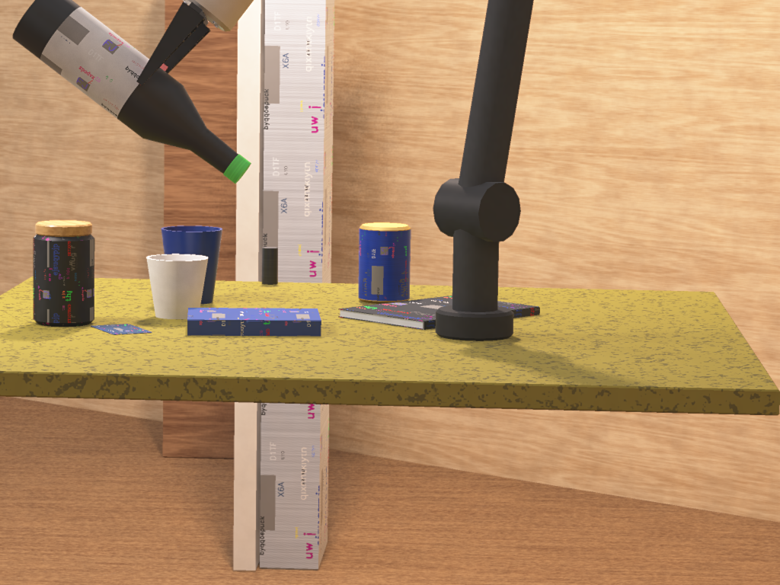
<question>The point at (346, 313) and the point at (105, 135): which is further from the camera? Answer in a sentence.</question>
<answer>My answer is the point at (105, 135).</answer>
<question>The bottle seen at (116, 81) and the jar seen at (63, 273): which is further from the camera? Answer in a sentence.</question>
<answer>My answer is the jar.</answer>
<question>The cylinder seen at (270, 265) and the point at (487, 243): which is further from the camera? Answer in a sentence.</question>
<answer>My answer is the cylinder seen at (270, 265).</answer>
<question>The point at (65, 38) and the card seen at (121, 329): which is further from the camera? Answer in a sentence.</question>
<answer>My answer is the card seen at (121, 329).</answer>
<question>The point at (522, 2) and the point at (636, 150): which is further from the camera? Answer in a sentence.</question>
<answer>My answer is the point at (636, 150).</answer>
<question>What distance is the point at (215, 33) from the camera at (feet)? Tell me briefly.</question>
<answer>20.3 feet or so.</answer>
